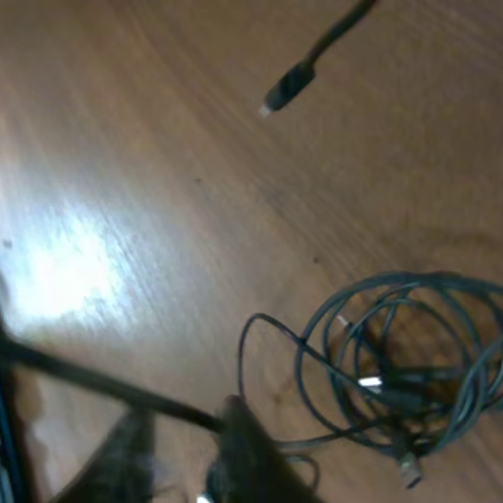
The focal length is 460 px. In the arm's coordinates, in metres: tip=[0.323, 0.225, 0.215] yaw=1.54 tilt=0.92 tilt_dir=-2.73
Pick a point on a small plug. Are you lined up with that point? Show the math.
Small plug: at (298, 77)
Spot straight below the gripper: (373, 426)
Gap right in the image ≈ -0.020 m
Gap up in the image ≈ 0.268 m
Image right, in the arm's axes = (cos(yaw), sin(yaw)) = (cos(1.54), sin(1.54)) = (0.031, 1.000)
Image up, in the arm's axes = (-sin(yaw), cos(yaw)) = (-1.000, 0.031)
Move = gap right × image right + gap up × image up = -0.020 × (0.031, 1.000) + 0.268 × (-1.000, 0.031) = (-0.269, -0.012) m
New position = tip + move = (0.323, 0.225) + (-0.269, -0.012) = (0.054, 0.213) m
Length of the move = √((-0.269)² + (-0.012)²) = 0.269 m
Lined up (within 0.02 m)? 0.269 ≥ 0.02, so no
